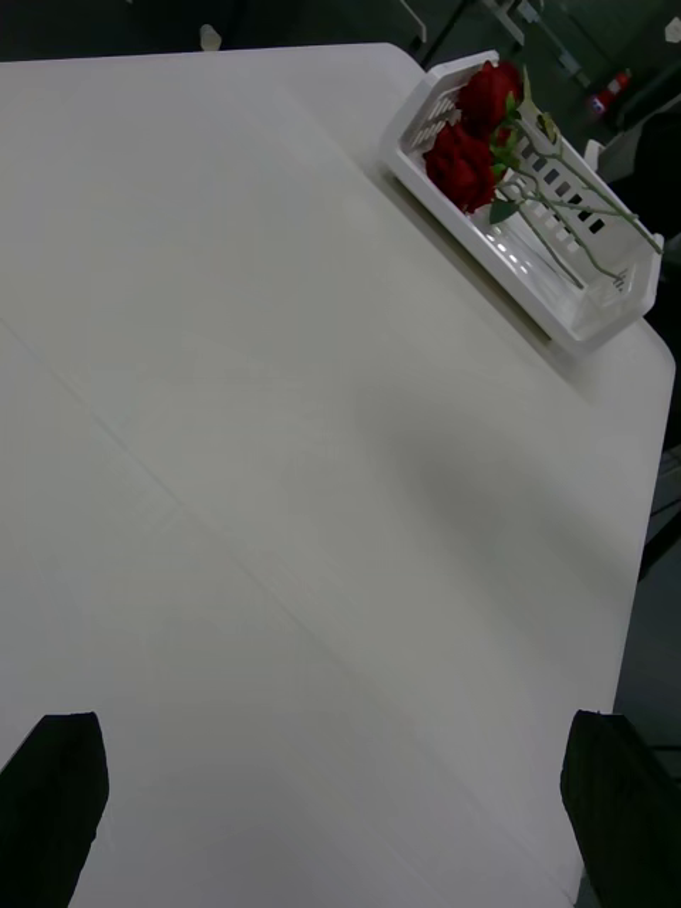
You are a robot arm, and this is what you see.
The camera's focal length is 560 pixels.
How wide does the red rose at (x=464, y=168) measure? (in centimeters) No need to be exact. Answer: 8 cm
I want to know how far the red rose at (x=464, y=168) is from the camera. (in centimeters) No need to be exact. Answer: 65 cm
